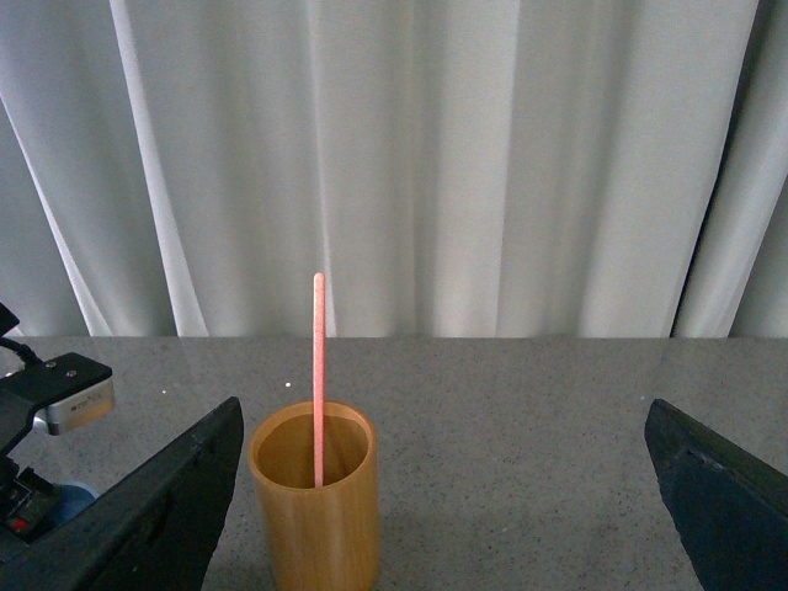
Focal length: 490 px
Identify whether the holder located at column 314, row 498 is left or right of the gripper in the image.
left

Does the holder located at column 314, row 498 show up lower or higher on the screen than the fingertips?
lower

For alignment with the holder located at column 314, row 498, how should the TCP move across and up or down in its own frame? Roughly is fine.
0.05 m left / 0.17 m down

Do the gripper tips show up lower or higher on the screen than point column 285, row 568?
higher

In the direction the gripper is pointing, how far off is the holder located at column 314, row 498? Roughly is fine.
0.11 m

